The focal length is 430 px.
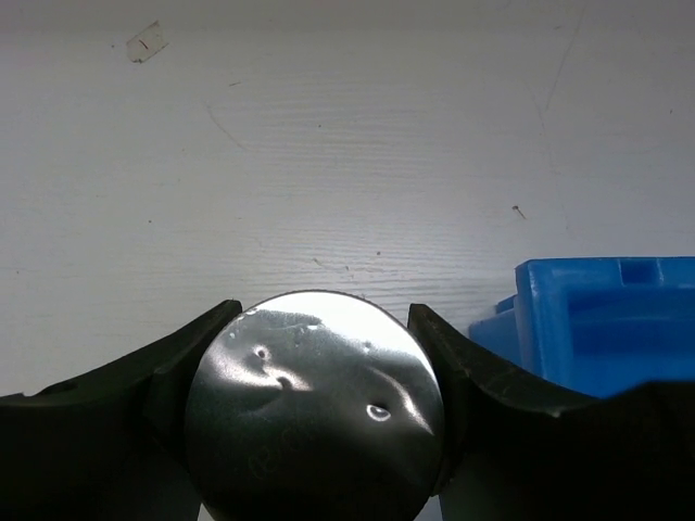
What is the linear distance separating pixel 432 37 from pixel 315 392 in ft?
0.91

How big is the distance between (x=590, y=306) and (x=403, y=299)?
103 mm

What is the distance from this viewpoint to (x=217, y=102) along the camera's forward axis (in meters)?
0.28

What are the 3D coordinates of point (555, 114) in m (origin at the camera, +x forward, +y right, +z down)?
(0.274, 0.140, -0.097)

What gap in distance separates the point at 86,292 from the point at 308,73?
0.20 m

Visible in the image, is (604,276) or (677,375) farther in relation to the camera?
(677,375)

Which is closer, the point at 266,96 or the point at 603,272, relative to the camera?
the point at 603,272

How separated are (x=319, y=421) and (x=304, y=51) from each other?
26.6cm

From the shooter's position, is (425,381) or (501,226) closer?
(425,381)

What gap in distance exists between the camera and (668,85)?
27.8cm

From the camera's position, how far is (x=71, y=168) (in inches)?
10.50

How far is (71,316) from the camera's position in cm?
24.6

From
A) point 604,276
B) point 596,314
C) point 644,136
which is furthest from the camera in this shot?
point 644,136

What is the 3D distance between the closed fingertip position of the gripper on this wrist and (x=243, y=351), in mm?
61

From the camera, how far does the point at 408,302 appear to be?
0.25 meters

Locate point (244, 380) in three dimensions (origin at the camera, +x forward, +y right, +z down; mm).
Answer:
(87, -19, 24)

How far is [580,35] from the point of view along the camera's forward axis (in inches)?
11.29

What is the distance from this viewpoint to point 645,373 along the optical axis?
0.773ft

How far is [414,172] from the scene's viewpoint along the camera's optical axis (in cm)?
26.5

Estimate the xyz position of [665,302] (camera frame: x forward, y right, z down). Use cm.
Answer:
(15.5, 11.9, 1.4)

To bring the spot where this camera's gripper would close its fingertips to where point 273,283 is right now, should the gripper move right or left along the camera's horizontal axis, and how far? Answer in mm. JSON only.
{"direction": "left", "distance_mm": 33}

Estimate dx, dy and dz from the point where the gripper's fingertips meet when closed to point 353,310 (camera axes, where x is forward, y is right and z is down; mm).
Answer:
(-56, 8, -7)

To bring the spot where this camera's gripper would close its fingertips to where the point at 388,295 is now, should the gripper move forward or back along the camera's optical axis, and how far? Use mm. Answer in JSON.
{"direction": "forward", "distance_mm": 98}

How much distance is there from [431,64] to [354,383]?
25.8 centimetres

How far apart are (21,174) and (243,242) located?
15.1cm

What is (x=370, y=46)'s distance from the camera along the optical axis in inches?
11.24

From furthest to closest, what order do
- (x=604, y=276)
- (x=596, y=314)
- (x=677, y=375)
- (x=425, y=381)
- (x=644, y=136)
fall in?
(x=644, y=136)
(x=677, y=375)
(x=596, y=314)
(x=604, y=276)
(x=425, y=381)
